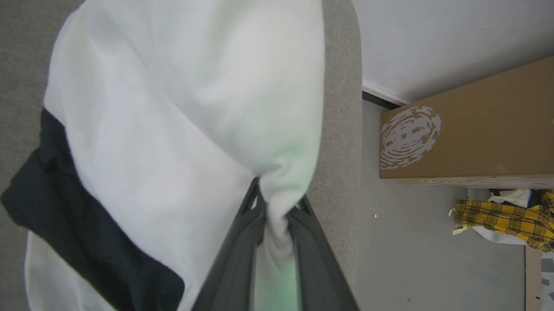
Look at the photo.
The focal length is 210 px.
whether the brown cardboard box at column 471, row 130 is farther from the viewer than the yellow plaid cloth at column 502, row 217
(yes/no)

no

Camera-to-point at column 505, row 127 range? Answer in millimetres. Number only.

462

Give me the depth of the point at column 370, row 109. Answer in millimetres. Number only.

768

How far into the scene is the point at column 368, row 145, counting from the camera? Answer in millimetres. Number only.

734

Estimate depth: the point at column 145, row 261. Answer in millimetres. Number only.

121

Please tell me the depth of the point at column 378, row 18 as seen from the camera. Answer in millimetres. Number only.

438

